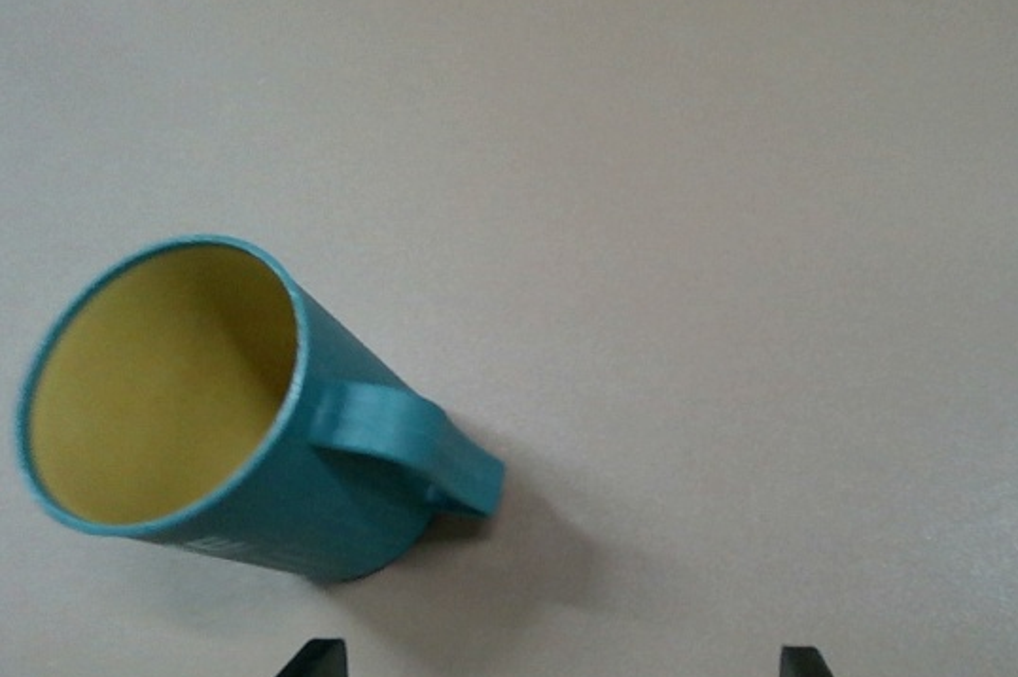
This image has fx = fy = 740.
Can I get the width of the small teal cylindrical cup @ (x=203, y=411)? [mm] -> 68
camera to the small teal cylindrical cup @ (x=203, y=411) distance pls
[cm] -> 23.4
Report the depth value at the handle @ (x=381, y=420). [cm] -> 17.8
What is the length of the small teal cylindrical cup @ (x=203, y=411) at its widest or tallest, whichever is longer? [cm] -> 11.4
